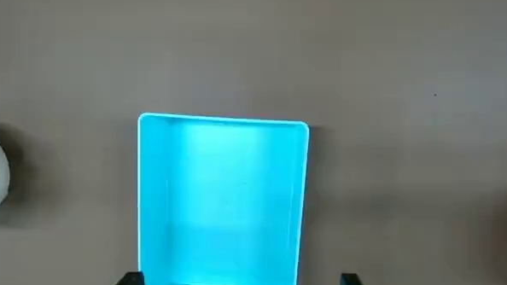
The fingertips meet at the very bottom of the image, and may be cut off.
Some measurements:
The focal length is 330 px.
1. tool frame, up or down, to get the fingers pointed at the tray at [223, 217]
down
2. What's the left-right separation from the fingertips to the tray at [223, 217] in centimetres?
6.7 cm to the left
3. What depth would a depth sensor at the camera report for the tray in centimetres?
58.3 cm
